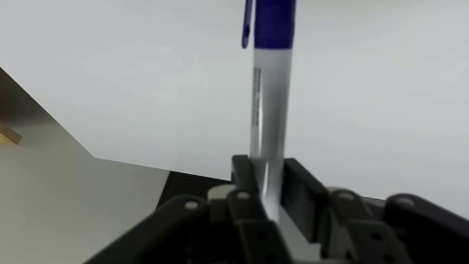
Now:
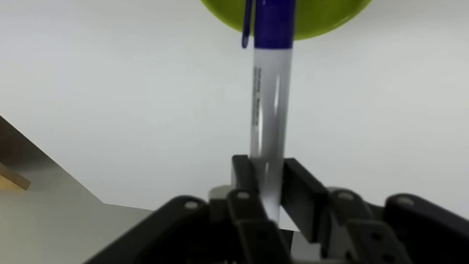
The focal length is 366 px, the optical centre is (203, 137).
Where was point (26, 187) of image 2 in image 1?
[17, 142]
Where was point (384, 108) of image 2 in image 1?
[370, 66]
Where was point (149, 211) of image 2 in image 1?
[140, 170]
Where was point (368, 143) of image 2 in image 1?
[352, 103]
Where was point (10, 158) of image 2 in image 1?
[2, 112]
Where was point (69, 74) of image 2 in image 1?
[66, 20]
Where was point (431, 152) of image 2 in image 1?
[411, 113]
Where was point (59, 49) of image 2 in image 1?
out of view
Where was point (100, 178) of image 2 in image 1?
[94, 131]
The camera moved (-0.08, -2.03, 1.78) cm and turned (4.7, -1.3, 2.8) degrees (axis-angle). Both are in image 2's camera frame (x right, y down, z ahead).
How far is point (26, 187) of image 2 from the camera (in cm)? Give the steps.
Match in image 1: (17, 142)
Lens distortion: small
Corrected for the turn = (17, 142) rotated by (-4.7, 1.3, -2.8) degrees = (28, 181)
Shift in y = 181 − 187 = -6 px, too small to triangulate
Depth by eye ≈ 108.0 cm
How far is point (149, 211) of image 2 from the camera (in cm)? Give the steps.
Match in image 1: (140, 170)
Lens distortion: small
Corrected for the turn = (140, 170) rotated by (-4.7, 1.3, -2.8) degrees = (150, 203)
Shift in y = 203 − 211 = -8 px, too small to triangulate
Depth by eye ≈ 105.2 cm
